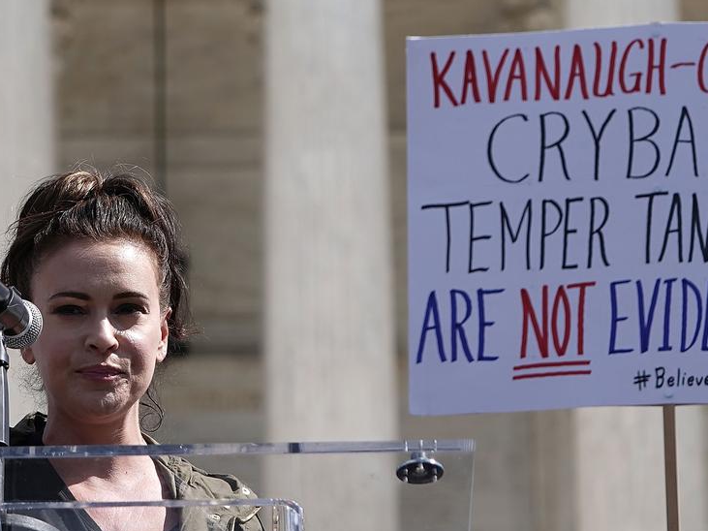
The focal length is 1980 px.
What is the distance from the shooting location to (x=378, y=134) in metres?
30.8

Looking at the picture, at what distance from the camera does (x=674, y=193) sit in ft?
36.3

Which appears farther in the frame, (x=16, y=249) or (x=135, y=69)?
(x=135, y=69)

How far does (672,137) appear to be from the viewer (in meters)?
11.1

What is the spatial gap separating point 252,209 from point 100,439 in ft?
115

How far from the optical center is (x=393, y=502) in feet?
18.0

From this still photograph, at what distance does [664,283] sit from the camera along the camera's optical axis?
10.8 m

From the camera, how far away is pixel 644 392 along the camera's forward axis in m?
10.5

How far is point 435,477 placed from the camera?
551cm

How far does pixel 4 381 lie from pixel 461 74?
5.71 m

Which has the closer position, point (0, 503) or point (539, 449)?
point (0, 503)

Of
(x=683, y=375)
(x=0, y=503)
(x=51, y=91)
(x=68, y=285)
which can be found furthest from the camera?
(x=51, y=91)

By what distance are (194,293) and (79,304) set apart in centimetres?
3232

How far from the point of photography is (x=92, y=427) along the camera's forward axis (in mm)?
6234

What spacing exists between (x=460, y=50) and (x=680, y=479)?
66.5 feet

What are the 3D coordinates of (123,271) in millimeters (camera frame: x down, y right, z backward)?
(20, -729, -6236)

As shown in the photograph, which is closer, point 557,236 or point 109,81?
point 557,236

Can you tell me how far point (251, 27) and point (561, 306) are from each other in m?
27.4

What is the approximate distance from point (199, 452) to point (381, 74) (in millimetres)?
26431

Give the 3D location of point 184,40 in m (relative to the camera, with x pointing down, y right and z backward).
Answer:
(-4.61, -3.47, -40.44)

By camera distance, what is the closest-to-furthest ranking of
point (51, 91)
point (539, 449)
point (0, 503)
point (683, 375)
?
point (0, 503) → point (683, 375) → point (51, 91) → point (539, 449)

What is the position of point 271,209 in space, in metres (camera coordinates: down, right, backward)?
(-0.87, -1.29, -30.89)

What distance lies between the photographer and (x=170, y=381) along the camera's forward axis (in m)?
8.72
